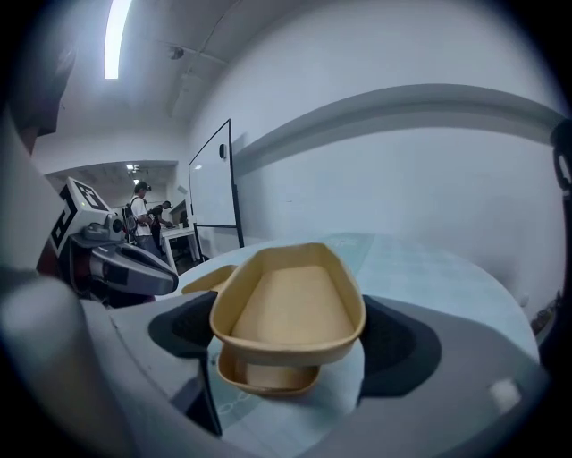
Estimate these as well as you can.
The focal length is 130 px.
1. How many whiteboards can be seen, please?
There is one whiteboard in view.
2. What depth does the camera see the whiteboard seen at 214,193 at?
117.2 cm.
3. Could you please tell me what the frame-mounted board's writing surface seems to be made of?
Smooth, glossy white material
4. Checking: how far is point 244,139 from my camera right now?
101.9 cm.
5. What's the length of the vector from the whiteboard seen at 214,193 to point 246,154?
48.0 cm.
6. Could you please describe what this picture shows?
A wide-angle view from a gripper shows tan containers held or resting between its dark fingertips over a pale table, with white walls, a whiteboard and people in the background.
